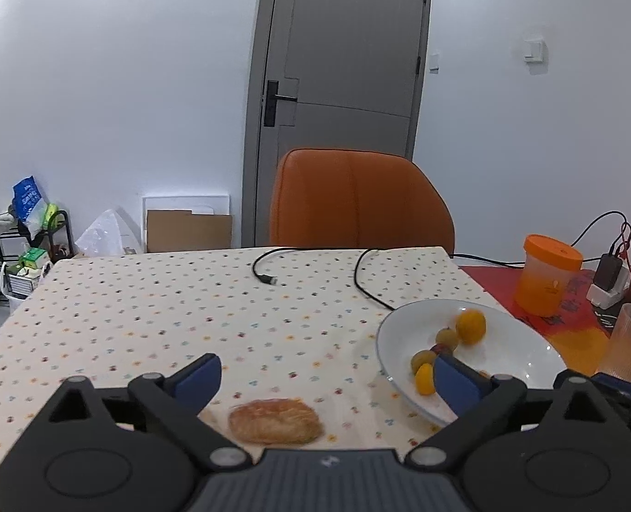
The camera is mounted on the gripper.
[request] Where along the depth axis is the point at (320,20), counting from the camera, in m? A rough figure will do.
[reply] 1.41 m
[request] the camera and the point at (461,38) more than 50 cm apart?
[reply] yes
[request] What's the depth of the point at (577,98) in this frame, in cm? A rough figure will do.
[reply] 71 cm
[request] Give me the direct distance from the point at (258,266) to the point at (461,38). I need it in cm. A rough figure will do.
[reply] 146 cm
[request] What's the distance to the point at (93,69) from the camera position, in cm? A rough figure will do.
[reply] 127 cm
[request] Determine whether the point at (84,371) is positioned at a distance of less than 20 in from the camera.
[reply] yes
